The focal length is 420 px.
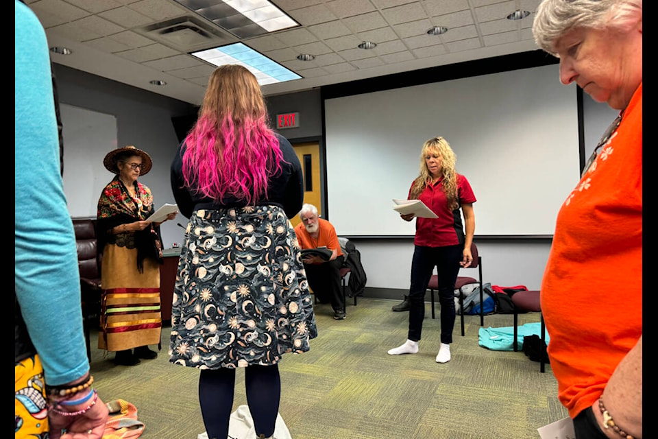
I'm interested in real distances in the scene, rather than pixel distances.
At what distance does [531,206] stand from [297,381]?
3.29 meters

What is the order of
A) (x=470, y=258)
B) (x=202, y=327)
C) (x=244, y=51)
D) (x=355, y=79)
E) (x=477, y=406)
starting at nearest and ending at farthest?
(x=202, y=327)
(x=477, y=406)
(x=470, y=258)
(x=244, y=51)
(x=355, y=79)

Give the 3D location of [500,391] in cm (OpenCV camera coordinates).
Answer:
(97, 97, 238)

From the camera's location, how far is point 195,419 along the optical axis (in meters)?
2.13

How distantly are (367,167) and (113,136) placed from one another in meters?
3.12

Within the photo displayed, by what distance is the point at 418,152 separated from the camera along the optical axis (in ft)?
16.5

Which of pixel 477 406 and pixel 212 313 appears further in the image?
pixel 477 406

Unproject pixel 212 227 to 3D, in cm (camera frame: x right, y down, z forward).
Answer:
(-40, 3, 143)

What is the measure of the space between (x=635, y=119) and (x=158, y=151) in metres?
5.89

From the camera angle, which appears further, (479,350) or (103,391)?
(479,350)

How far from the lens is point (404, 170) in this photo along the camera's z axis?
5164 mm

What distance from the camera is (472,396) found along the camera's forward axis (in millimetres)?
2328

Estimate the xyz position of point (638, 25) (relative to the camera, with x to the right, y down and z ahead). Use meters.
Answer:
(0.42, -0.26, 0.57)

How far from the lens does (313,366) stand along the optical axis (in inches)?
114

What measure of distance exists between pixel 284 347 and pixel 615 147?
117 cm

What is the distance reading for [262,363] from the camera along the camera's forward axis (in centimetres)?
141

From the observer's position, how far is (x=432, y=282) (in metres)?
3.82

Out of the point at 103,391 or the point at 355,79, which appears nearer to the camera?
the point at 103,391

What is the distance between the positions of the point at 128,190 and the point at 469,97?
3.73 meters

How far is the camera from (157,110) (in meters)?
5.68

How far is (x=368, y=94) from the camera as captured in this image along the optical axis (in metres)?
5.31

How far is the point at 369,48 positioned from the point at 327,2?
103cm

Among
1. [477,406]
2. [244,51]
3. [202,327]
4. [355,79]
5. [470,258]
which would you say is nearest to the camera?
[202,327]
